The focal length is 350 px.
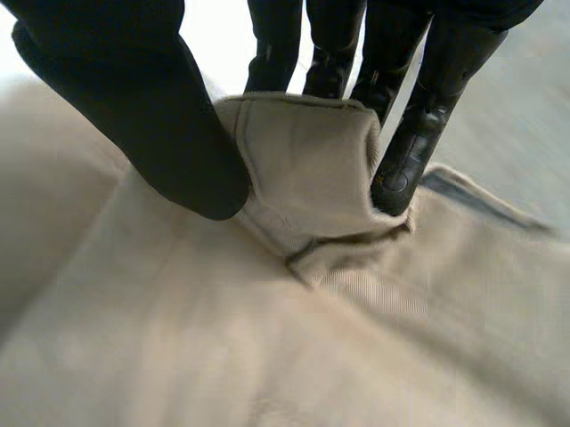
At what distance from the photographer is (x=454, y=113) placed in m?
0.727

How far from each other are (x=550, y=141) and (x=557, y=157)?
0.033m

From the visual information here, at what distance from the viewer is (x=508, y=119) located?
657mm

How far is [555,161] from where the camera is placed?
587 millimetres

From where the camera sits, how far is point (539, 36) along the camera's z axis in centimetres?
67.3

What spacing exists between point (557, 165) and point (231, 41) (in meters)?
0.595

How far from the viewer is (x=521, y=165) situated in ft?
2.024

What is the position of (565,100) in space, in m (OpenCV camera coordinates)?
(0.497, -0.193, 0.610)

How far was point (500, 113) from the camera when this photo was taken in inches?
26.33

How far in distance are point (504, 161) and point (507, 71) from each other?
0.197 metres

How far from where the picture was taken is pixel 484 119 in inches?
26.93

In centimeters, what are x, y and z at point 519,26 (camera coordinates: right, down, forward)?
(48.2, -37.4, 70.4)

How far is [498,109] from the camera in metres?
0.675

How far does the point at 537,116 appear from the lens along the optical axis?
62.8 cm

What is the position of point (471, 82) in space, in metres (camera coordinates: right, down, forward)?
(0.396, -0.268, 0.727)
